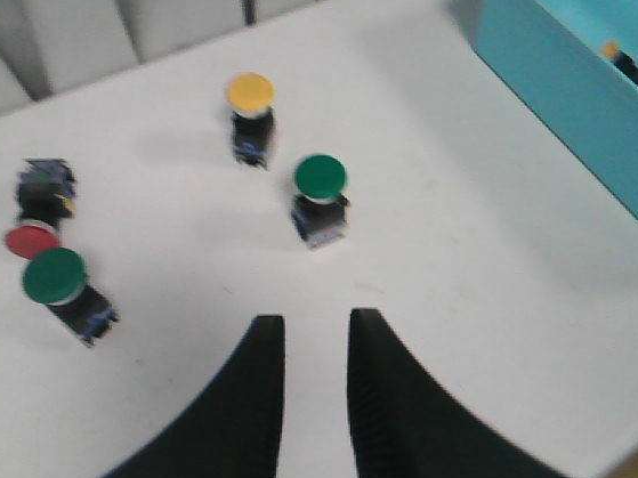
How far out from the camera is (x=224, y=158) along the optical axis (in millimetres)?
504

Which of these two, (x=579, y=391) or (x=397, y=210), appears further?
(x=397, y=210)

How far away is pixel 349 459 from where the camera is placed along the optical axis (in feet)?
1.27

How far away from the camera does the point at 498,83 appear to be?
54.9 cm

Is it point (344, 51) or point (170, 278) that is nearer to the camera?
point (170, 278)

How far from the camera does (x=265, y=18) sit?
59.0 centimetres

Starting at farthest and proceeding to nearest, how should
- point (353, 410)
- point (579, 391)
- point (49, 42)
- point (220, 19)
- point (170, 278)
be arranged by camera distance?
point (220, 19) → point (49, 42) → point (170, 278) → point (579, 391) → point (353, 410)

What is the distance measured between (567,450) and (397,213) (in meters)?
0.21

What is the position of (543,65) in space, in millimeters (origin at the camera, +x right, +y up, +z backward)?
(199, 153, -485)

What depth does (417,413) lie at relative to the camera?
78 mm

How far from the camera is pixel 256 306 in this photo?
17.22 inches

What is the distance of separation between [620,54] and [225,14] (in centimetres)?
38.9

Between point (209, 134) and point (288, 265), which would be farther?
point (209, 134)

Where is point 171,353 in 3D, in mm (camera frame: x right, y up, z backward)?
(-107, -83, -420)

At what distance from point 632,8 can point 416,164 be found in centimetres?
32.3

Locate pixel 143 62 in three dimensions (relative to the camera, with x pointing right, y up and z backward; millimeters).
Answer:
(-178, 179, -564)

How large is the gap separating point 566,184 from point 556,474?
1.548ft

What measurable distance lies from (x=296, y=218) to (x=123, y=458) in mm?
210

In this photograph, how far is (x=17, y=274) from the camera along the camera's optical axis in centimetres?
44.8

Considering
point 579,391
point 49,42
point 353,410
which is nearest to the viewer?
point 353,410

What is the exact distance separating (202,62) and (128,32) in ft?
0.24

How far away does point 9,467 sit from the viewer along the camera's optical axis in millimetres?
385

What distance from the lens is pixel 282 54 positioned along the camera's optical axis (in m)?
0.56
